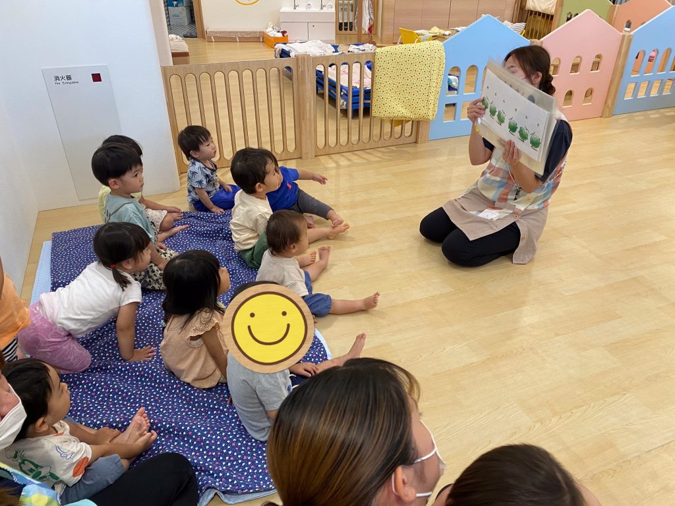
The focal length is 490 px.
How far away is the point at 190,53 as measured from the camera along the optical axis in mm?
6738

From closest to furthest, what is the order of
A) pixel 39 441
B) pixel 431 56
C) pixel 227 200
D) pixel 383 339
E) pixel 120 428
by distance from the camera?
pixel 39 441, pixel 120 428, pixel 383 339, pixel 227 200, pixel 431 56

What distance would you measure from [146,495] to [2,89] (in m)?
2.39

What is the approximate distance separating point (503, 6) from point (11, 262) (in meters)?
7.33

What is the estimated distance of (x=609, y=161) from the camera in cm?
355

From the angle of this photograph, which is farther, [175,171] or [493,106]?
[175,171]

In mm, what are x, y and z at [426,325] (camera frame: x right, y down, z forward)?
(380, 307, 2088)

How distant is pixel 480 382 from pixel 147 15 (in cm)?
255

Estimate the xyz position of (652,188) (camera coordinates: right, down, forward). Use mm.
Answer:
(2033, -418, 3166)

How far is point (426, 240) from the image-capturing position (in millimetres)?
2680

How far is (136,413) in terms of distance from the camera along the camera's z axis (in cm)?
166

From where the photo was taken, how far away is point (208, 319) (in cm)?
159

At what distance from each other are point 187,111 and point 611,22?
4765mm

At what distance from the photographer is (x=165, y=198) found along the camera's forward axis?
3125 millimetres

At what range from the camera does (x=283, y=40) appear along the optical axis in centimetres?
705

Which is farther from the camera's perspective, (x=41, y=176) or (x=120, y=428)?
(x=41, y=176)

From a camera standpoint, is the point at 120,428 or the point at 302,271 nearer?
the point at 120,428

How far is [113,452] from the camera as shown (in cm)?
141

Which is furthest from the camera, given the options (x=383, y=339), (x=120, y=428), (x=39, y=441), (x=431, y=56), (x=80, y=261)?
(x=431, y=56)

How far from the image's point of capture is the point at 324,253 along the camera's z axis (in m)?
2.46

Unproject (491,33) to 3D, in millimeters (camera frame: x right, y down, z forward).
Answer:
(1164, -1657, 3715)

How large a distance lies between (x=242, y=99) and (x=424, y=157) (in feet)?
4.50

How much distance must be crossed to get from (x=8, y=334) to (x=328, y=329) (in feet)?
3.69
